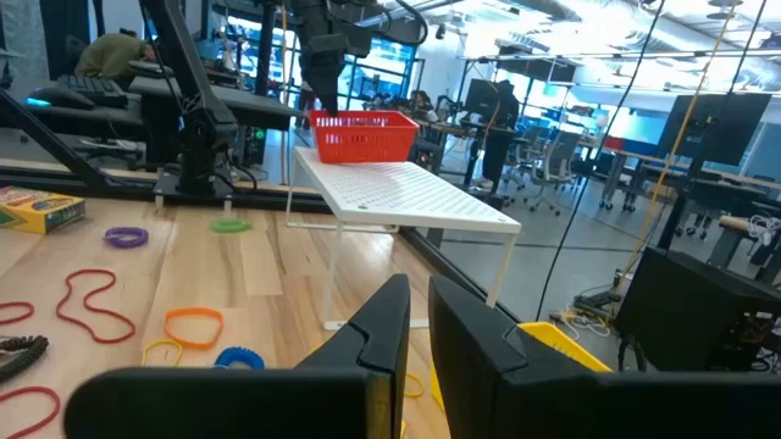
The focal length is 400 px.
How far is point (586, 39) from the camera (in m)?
4.08
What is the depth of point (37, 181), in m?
0.60
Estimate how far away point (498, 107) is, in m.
3.46
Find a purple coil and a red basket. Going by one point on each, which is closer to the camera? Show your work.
Purple coil: at (123, 237), depth ≈ 52.3 cm
Red basket: at (361, 135), depth ≈ 59.4 cm
Comparison: 52.3 < 59.4
Closer: purple coil
